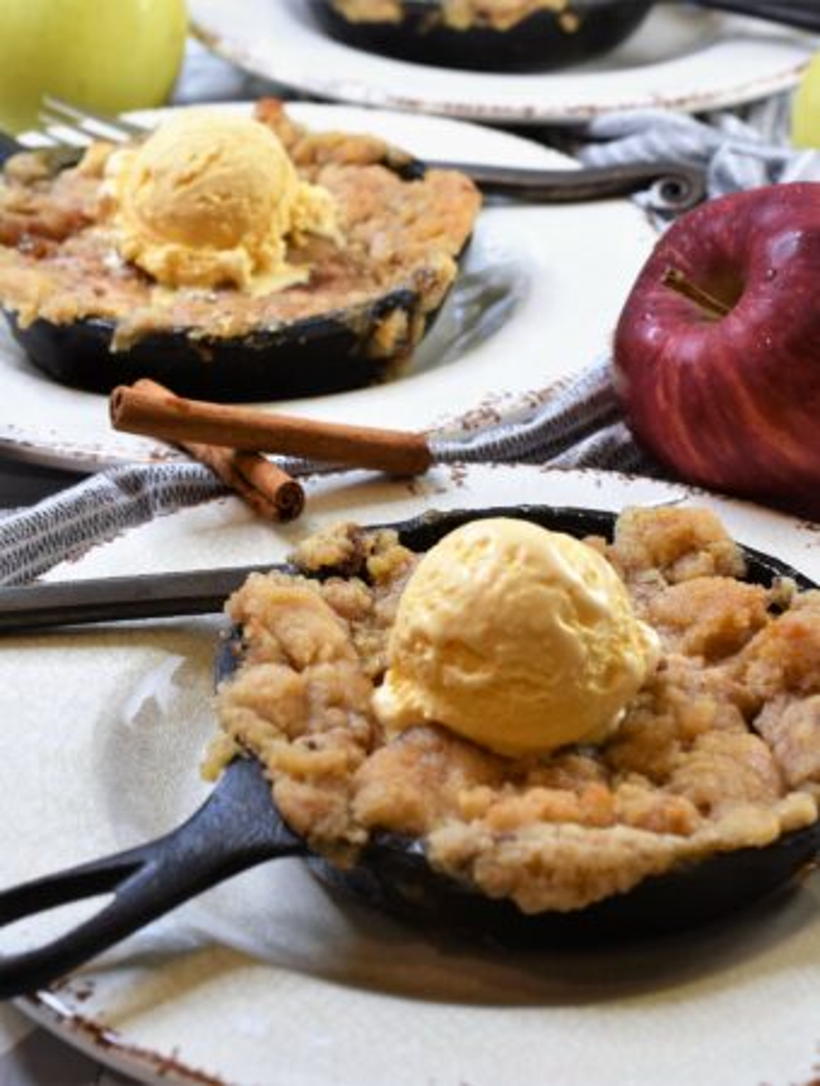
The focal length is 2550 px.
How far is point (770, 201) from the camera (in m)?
0.618
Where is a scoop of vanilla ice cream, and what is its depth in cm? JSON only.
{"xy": [514, 640], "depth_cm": 47.8}
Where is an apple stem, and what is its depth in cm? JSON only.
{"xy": [693, 293], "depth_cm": 62.7}
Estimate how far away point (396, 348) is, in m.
0.662
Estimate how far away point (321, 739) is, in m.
0.477
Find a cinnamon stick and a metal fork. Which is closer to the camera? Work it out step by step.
Cinnamon stick: pixel (266, 433), depth ≈ 59.2 cm
Metal fork: pixel (490, 179), depth ≈ 77.2 cm
Depths: 59.2 < 77.2
Closer to the camera: cinnamon stick
